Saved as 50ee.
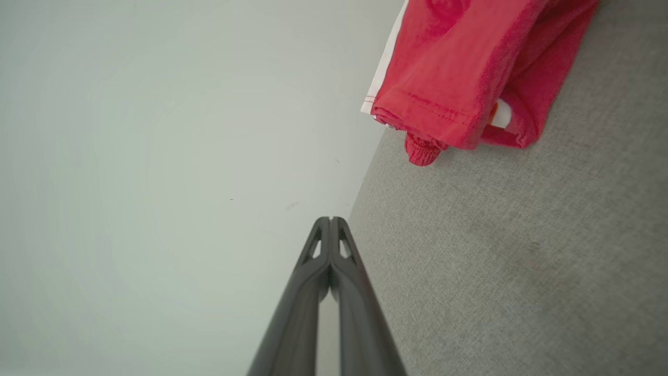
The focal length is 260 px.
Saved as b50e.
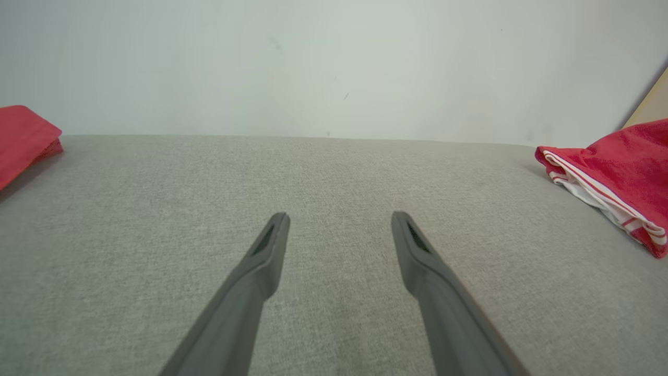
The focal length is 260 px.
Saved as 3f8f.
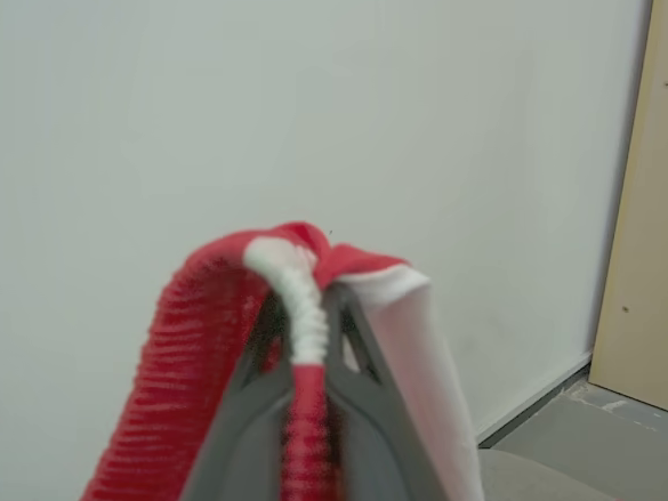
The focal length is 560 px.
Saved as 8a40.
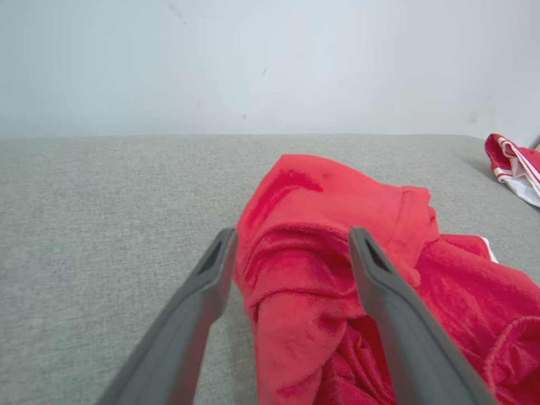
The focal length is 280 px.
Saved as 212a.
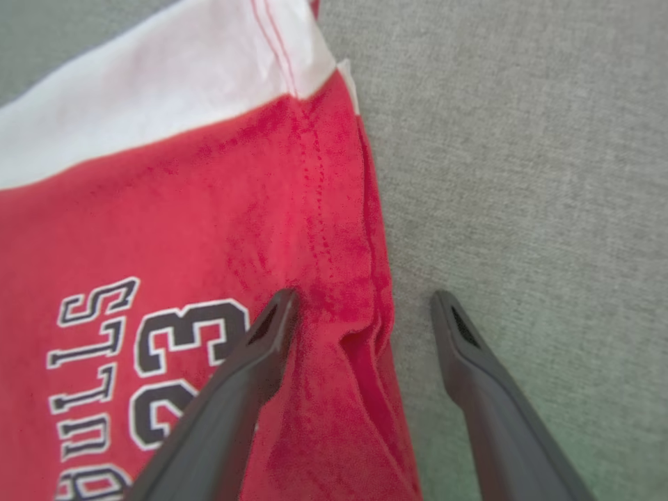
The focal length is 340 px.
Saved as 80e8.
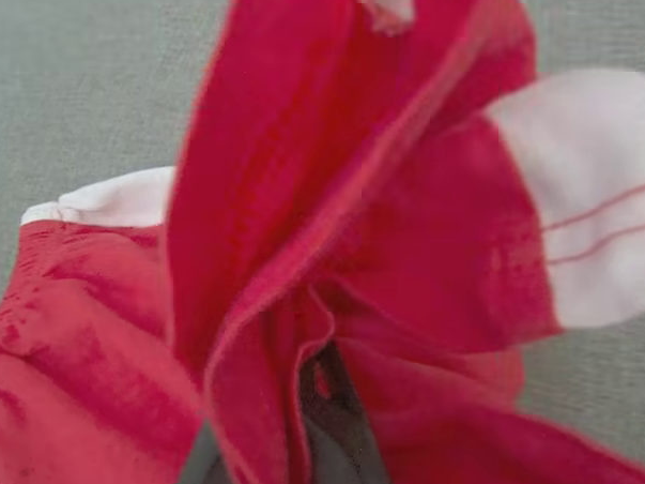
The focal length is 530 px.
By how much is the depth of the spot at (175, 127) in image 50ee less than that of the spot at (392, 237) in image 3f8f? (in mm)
204
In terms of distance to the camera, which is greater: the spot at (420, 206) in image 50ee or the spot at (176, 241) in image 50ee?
spot at (176, 241) in image 50ee
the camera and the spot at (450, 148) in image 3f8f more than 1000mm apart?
No
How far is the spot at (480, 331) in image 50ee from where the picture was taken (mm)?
150
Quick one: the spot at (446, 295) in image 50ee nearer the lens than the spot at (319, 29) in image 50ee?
Yes
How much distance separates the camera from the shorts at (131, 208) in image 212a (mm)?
120
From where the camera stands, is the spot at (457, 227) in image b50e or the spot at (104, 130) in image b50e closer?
spot at (457, 227) in image b50e
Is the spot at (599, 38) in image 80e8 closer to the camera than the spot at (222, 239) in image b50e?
No
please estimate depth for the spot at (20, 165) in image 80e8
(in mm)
242
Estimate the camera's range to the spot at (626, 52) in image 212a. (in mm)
103
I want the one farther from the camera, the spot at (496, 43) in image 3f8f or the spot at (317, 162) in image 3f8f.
spot at (496, 43) in image 3f8f
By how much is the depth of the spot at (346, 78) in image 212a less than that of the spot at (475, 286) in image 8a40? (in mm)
34
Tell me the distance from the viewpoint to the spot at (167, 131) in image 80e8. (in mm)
226
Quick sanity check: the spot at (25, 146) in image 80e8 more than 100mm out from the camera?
Yes
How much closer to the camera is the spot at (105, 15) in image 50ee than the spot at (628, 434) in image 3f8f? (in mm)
804
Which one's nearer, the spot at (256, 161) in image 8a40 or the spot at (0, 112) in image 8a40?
spot at (256, 161) in image 8a40
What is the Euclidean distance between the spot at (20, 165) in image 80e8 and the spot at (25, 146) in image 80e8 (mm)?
11
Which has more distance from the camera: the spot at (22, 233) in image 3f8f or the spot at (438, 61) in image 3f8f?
spot at (438, 61) in image 3f8f
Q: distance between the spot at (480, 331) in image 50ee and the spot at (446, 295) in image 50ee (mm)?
35
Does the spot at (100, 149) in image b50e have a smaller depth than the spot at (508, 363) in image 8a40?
No
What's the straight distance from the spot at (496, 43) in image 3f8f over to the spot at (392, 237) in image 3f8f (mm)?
315
